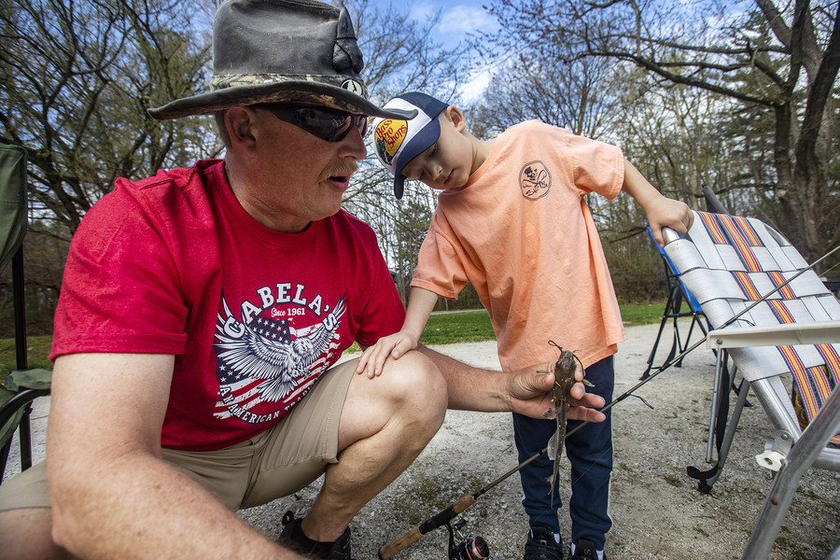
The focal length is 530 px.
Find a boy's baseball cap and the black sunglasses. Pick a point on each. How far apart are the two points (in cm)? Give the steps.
Boy's baseball cap: pixel (406, 133), depth ≈ 92.5 cm
Black sunglasses: pixel (318, 119), depth ≈ 67.0 cm
Offset in the image plane ≈ 11.8 cm
Depth offset = 92.5 - 67.0 = 25.5 cm
Distance = √(offset in the image plane² + depth offset²) = √(11.8² + 25.5²) = 28.1 cm
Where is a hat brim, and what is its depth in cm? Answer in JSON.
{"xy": [275, 95], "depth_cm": 60.4}
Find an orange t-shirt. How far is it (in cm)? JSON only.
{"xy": [531, 245], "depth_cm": 95.1}
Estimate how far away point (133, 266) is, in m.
0.571
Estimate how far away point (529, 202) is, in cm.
95.5
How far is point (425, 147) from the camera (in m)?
0.918
